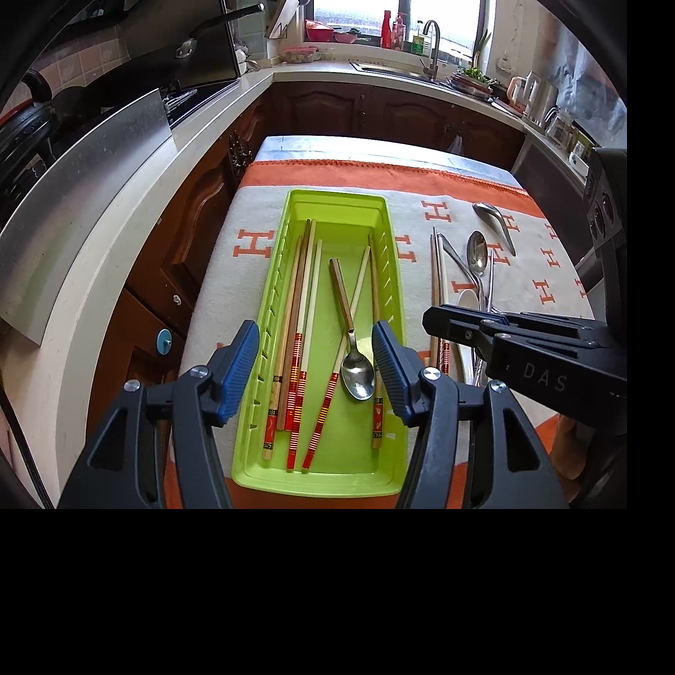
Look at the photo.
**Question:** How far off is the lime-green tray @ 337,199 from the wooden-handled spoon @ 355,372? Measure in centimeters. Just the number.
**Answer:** 19.3

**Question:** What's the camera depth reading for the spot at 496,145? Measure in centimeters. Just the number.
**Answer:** 72.1

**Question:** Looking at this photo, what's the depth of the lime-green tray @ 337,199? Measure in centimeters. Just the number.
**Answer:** 28.1

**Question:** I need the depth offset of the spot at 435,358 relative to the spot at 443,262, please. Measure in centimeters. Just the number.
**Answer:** -6.8

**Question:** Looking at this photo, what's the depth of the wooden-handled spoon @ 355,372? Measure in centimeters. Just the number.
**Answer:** 19.1

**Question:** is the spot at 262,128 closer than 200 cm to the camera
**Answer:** Yes

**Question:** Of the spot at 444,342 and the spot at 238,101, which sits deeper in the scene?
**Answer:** spot at 238,101

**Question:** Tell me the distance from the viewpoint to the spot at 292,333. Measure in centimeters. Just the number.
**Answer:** 21.5

